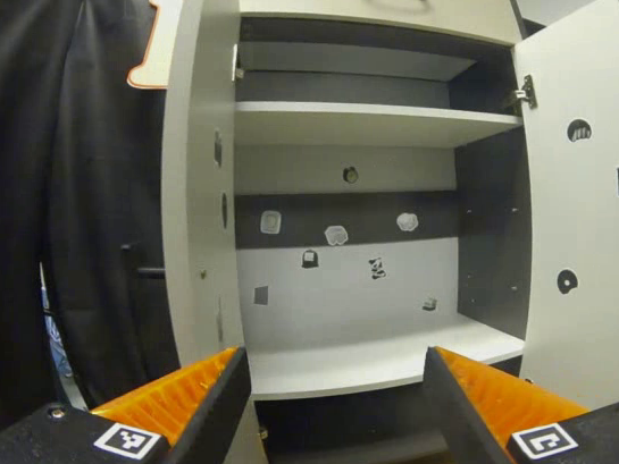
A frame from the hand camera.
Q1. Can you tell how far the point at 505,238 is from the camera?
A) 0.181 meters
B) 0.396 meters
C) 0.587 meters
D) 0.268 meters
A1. C)

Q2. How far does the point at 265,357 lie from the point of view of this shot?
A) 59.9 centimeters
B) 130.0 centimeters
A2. A)

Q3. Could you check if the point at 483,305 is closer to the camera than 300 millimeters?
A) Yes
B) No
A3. B)

